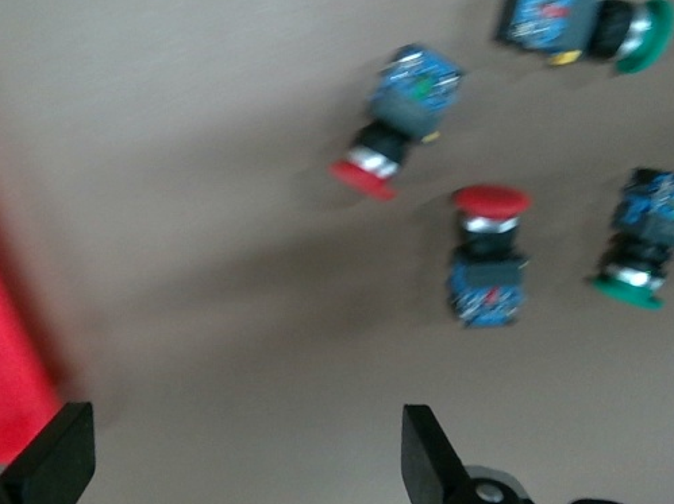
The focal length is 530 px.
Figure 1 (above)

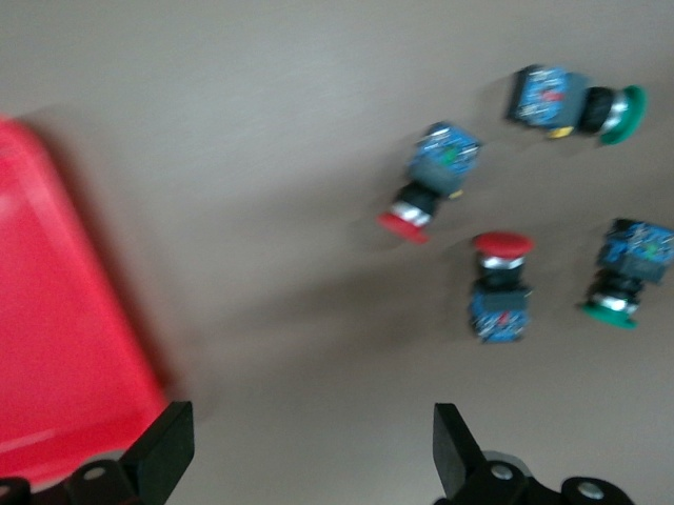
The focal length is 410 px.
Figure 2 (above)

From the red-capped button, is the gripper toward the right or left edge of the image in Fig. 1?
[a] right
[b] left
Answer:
b
